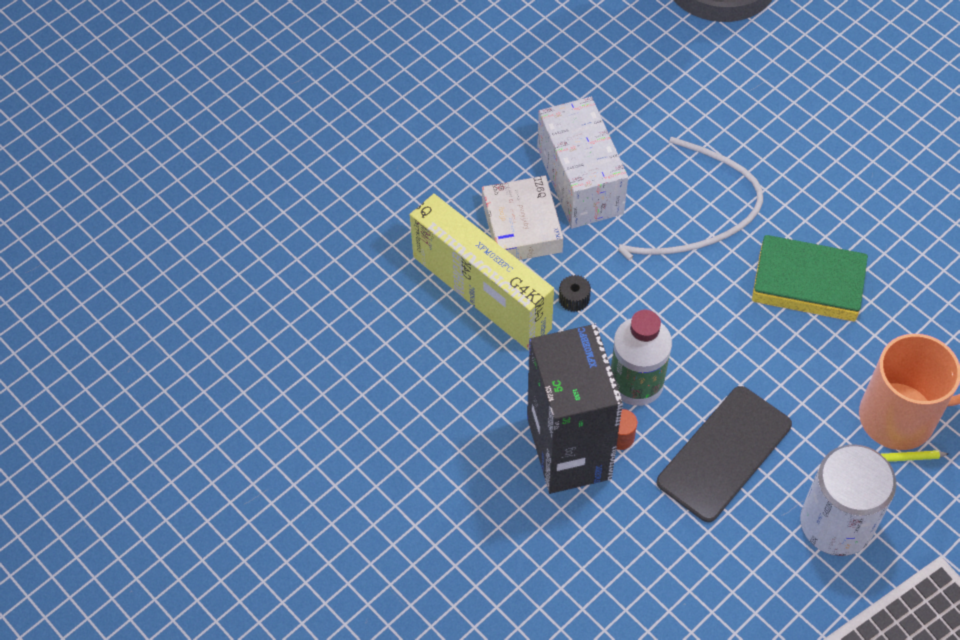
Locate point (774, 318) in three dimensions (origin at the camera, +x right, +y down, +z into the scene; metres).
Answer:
(0.322, -0.002, 1.692)

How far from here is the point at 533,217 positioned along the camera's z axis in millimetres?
1727

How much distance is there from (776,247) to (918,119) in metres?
0.28

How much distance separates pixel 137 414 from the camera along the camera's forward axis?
5.386ft

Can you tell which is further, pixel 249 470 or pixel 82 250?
pixel 82 250

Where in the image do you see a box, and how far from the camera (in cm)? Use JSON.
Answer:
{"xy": [481, 271], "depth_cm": 162.5}

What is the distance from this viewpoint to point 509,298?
5.308 feet

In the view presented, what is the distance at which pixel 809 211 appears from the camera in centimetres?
176.2

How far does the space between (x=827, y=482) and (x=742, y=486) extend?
5.12 inches

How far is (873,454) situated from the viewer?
148.6 centimetres

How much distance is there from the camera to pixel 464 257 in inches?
64.34

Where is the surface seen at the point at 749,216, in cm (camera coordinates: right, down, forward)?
(30.5, -11.7, 175.2)

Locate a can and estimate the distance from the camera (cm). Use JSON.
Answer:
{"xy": [847, 499], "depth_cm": 146.3}

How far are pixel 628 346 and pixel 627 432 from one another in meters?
0.09

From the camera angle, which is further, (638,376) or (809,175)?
(809,175)

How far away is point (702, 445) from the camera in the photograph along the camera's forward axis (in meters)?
1.61

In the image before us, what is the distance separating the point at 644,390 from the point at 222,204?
1.761 feet

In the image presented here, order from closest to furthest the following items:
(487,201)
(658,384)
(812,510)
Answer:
(812,510) < (658,384) < (487,201)

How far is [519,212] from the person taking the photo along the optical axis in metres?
1.73
